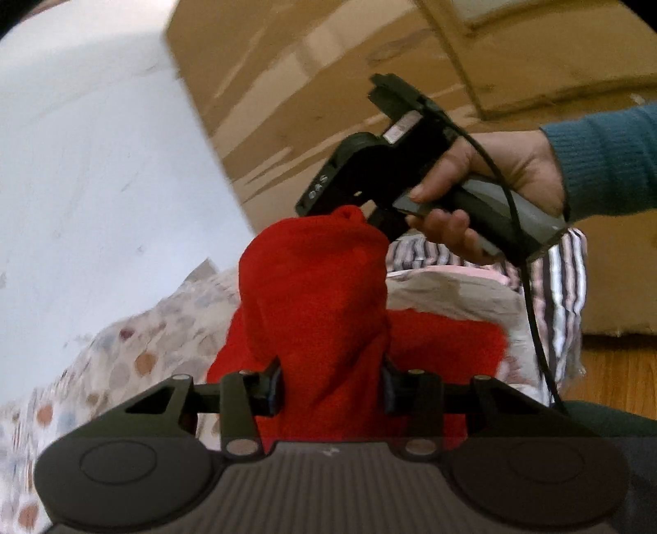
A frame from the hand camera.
Operator: point x=495, y=194 vs point x=591, y=346, which is further away
Robot: point x=591, y=346
Operator: Estimate the distance that separates point x=495, y=194 and the wooden panel at pixel x=329, y=82. (in m) Digits only.
Robot: 0.868
Operator: If you measured straight from point x=197, y=129 to point x=591, y=346 with a ruler, what would you get in m? Digits only.
Robot: 2.044
Operator: Tell me the distance from the viewpoint to point x=308, y=40. (in m) Digits only.
Robot: 0.743
Operator: Camera distance of the wooden panel at pixel x=329, y=82 in m? Digits only.
Robot: 0.809
Operator: From the camera's viewpoint, is point x=416, y=84 closer in than point x=155, y=124?
Robot: yes
Operator: If I'm looking through this camera, how far away is point x=434, y=411 in m? Digits only.
Robot: 0.076
